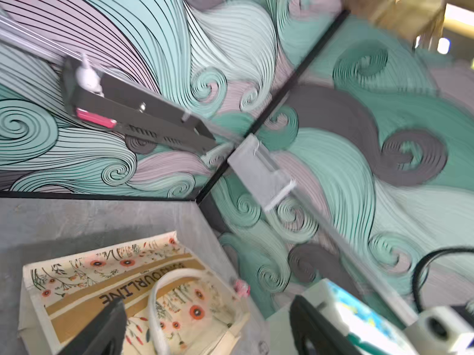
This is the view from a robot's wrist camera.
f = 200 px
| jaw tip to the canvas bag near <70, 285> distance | 0.384 m |
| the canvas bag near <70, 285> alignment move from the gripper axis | left 0.246 m / down 0.226 m |
